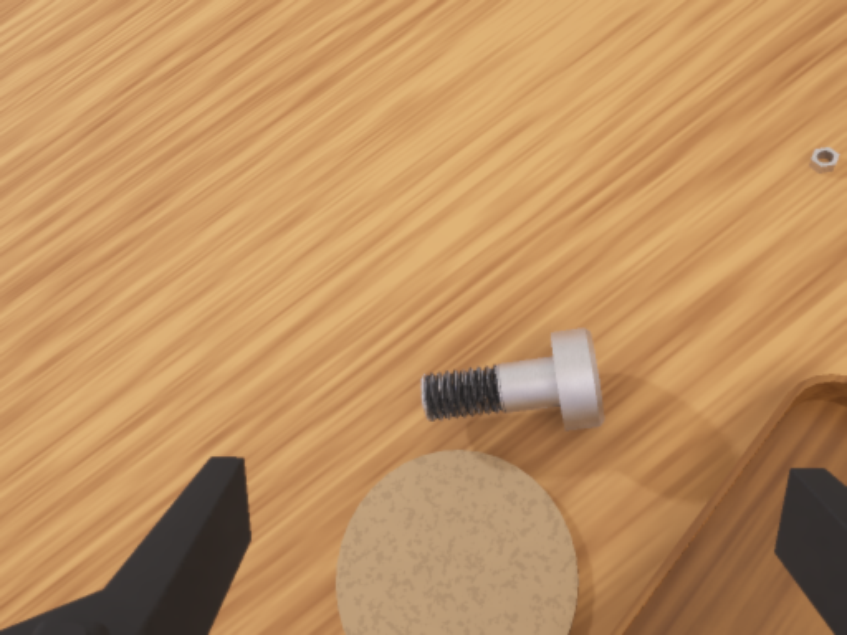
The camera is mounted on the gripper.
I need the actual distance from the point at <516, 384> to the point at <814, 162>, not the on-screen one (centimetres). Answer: 16.5 centimeters
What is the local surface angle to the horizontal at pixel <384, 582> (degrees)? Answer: 0°
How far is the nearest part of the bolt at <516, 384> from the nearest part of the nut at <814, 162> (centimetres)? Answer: 12.8 centimeters
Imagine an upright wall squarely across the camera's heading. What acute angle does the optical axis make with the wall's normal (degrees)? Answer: 59°
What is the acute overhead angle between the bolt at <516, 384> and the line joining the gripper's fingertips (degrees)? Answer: 4°
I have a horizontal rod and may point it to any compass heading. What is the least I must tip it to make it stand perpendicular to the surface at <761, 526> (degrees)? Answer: 90°
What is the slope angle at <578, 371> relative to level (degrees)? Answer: 14°
